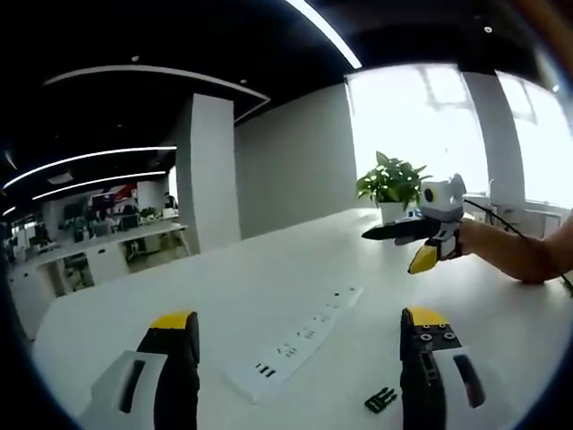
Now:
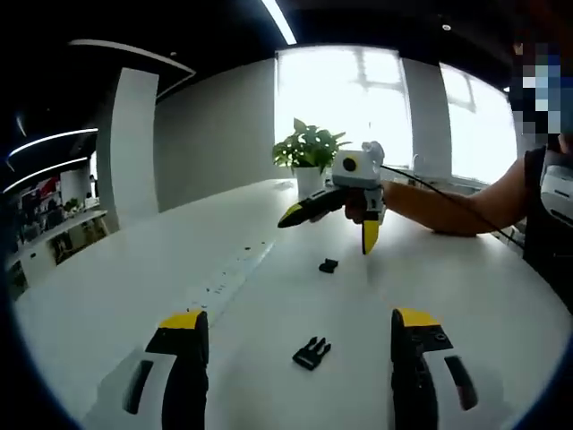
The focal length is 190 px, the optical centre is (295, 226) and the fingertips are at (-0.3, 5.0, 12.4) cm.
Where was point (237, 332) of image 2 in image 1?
[322, 376]
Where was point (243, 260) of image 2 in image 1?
[333, 307]
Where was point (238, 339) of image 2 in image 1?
[321, 382]
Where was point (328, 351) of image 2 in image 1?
[394, 399]
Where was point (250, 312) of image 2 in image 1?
[335, 359]
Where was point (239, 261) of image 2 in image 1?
[329, 307]
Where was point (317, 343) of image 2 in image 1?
[386, 393]
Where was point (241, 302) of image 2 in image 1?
[328, 349]
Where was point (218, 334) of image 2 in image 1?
[304, 377]
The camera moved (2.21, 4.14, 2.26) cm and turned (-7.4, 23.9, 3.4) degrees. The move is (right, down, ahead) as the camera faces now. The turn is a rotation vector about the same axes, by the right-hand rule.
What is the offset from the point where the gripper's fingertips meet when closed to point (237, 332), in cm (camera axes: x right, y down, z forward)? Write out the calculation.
Same point in image 1: (322, 376)
Lens distortion: too large to triangulate
Depth by eye ≈ 15.5 cm
Right of the camera ≈ -5.5 cm
Down from the camera ≈ 10.1 cm
Offset = (right, down, depth) - fingertips = (-5.5, 10.1, 15.5) - (-0.3, 5.0, 12.4) = (-5.2, 5.1, 3.1) cm
Between the fingers? no
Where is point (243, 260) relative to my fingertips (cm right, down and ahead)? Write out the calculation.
Same point in image 1: (333, 307)
Lens distortion: too large to triangulate
Depth by eye ≈ 29.5 cm
Right of the camera ≈ -8.4 cm
Down from the camera ≈ 5.4 cm
Offset = (right, down, depth) - fingertips = (-8.4, 5.4, 29.5) - (-0.3, 5.0, 12.4) = (-8.1, 0.4, 17.1) cm
Between the fingers? no
